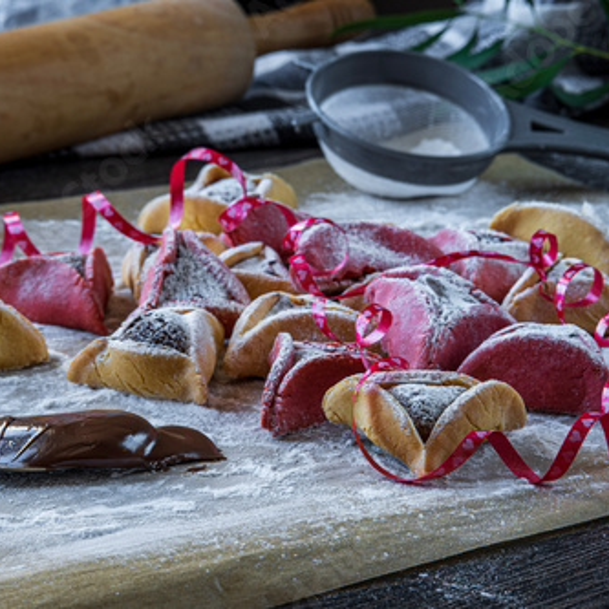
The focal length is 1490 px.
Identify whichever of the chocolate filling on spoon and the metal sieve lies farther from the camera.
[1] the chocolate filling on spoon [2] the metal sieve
2
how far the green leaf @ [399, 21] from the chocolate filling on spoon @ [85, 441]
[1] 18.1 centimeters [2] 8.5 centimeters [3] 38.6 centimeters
3
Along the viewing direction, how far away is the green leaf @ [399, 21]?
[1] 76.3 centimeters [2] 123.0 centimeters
1
